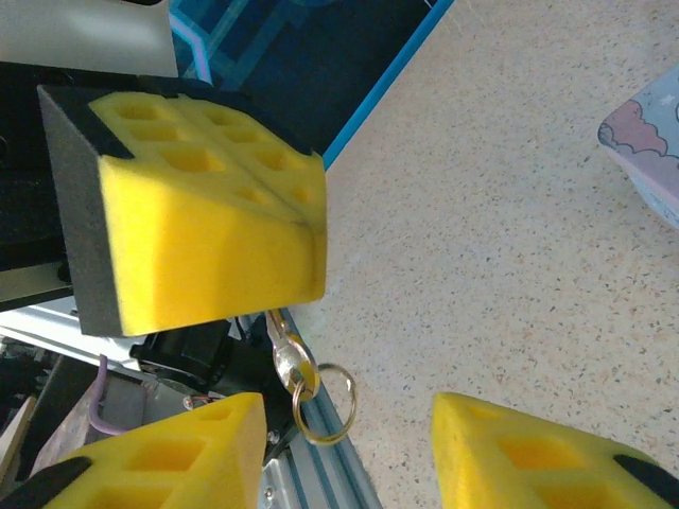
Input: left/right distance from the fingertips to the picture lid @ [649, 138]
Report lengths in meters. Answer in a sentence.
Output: Measured left/right from the fingertips, the picture lid @ [649, 138] sits 0.153 m to the right.
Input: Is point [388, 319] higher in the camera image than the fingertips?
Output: Yes.
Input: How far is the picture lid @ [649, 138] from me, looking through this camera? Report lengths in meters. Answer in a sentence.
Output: The z-distance from the camera to the picture lid @ [649, 138] is 0.206 m.
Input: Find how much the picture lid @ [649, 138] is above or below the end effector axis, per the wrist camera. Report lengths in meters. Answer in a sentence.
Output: According to the wrist camera, the picture lid @ [649, 138] sits relative to the claw's center line at 0.035 m up.
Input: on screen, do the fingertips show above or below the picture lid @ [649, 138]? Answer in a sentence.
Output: In the picture, the fingertips are below the picture lid @ [649, 138].
